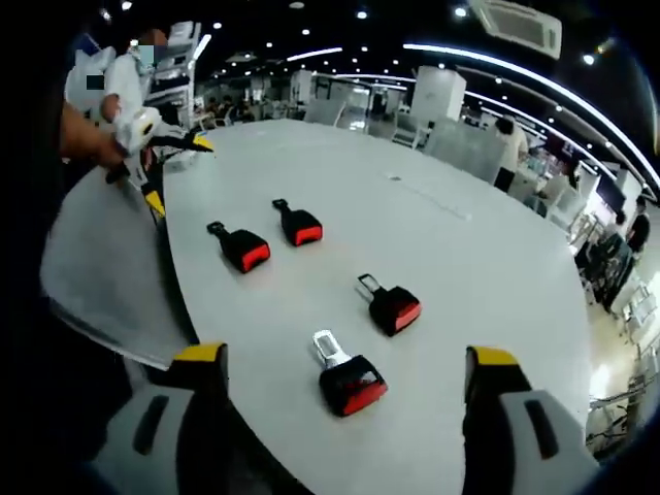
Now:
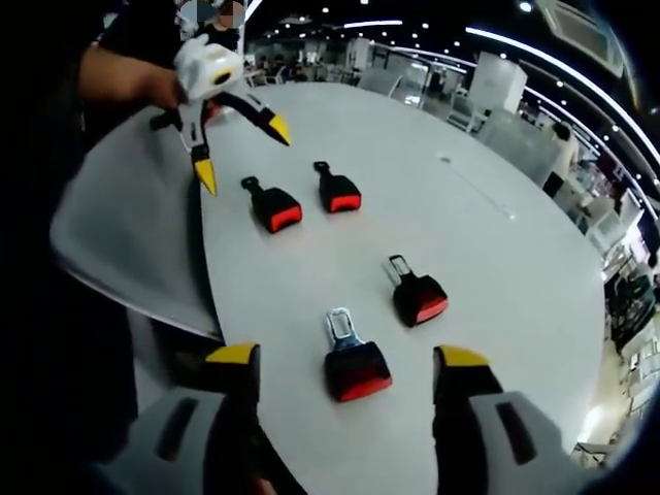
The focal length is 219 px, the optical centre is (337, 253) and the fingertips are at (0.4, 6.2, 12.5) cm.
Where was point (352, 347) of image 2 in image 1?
[341, 363]
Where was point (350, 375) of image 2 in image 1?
[347, 389]
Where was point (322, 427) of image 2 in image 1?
[330, 444]
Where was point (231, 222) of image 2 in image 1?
[203, 267]
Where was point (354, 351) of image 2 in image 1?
[344, 366]
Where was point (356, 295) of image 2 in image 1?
[334, 317]
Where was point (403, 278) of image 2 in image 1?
[375, 294]
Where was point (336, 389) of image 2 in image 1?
[336, 405]
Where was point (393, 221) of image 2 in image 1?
[355, 244]
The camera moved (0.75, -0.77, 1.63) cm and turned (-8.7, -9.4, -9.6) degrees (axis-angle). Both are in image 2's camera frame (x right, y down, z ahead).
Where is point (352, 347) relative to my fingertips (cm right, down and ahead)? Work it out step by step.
Match in image 1: (341, 363)
Lens distortion: too large to triangulate
Estimated depth ≈ 18.2 cm
Right of the camera ≈ 1.3 cm
Down from the camera ≈ 8.3 cm
From the fingertips = (right, down, depth) − fingertips = (1.3, 8.3, 18.2) − (0.4, 6.2, 12.5) = (0.9, 2.1, 5.7) cm
Would closing now pinch that exact spot? no
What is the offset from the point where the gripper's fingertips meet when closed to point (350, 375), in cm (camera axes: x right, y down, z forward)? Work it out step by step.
Match in image 1: (347, 389)
Lens distortion: too large to triangulate
Estimated depth ≈ 15.8 cm
Right of the camera ≈ 1.1 cm
Down from the camera ≈ 9.9 cm
From the fingertips = (right, down, depth) − fingertips = (1.1, 9.9, 15.8) − (0.4, 6.2, 12.5) = (0.7, 3.7, 3.3) cm
Would closing now pinch that exact spot? no
